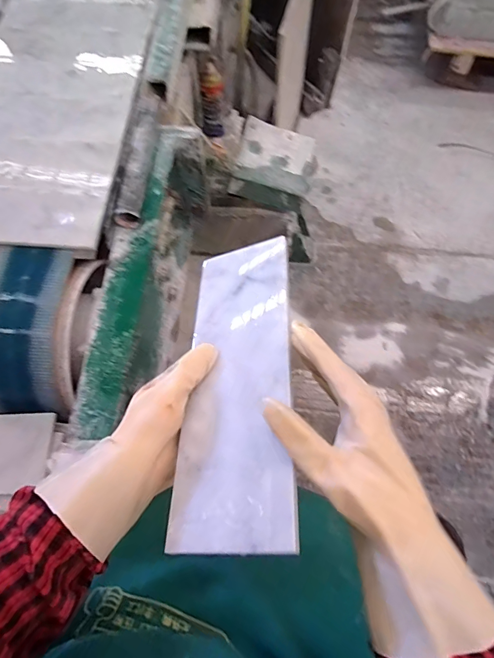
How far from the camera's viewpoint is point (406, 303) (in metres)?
1.325

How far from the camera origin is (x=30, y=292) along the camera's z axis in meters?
0.535

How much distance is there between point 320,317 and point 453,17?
1.391 m

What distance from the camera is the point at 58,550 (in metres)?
0.276

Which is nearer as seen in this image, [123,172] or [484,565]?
[123,172]

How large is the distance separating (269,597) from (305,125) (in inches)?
70.66

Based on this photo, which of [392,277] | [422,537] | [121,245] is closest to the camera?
[422,537]

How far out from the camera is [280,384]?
0.322m

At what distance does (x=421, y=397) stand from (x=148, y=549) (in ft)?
3.429

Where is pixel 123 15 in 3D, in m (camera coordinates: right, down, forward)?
(-0.250, -0.633, 0.769)

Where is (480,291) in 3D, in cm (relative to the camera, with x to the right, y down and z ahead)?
(84.5, -13.6, 137.7)

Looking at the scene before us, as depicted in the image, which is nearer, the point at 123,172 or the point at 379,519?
the point at 379,519

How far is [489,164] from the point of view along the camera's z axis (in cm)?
158.2

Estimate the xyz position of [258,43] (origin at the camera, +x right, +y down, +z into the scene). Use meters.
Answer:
(0.049, -1.250, 1.670)

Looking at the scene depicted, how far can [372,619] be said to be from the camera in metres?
0.259

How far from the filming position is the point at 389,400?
120.8 cm

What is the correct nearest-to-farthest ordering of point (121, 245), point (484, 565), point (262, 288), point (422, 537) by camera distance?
1. point (422, 537)
2. point (262, 288)
3. point (121, 245)
4. point (484, 565)

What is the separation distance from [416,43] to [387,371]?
1.784 m

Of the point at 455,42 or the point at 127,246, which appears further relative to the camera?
the point at 455,42

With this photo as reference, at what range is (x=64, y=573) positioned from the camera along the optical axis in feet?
0.934

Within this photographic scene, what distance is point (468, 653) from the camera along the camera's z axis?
0.723 ft

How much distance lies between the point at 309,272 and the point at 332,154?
59.6 centimetres

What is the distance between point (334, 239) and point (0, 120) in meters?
1.113
